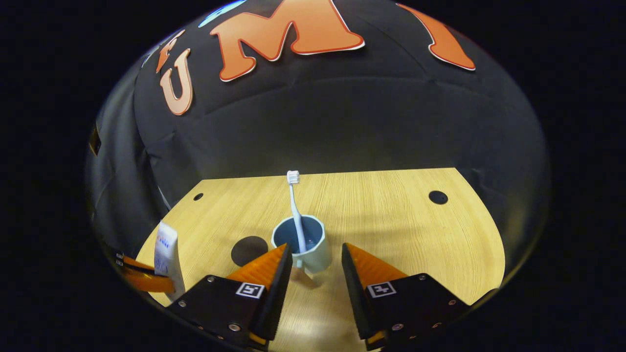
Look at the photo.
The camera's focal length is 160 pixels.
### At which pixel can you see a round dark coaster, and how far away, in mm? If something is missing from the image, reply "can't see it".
(248, 249), 280 millimetres

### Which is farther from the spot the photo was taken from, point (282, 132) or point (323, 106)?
point (282, 132)

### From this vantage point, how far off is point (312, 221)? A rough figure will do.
approximately 224 millimetres

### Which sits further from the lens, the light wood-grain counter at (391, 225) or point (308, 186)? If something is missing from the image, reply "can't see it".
point (308, 186)

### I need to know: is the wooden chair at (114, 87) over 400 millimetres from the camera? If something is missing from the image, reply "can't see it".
can't see it

